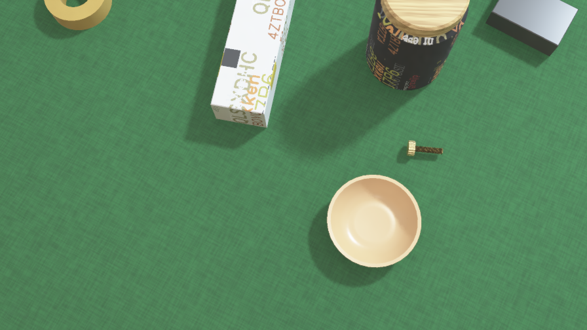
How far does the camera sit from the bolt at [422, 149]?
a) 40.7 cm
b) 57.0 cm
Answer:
b
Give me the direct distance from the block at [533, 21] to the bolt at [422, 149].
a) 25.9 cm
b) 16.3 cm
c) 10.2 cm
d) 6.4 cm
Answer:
b
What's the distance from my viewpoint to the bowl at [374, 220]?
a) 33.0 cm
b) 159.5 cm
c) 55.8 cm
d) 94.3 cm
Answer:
c
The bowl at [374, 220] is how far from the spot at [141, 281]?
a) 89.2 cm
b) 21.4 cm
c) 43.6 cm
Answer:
b
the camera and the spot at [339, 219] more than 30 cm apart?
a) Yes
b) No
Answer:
a
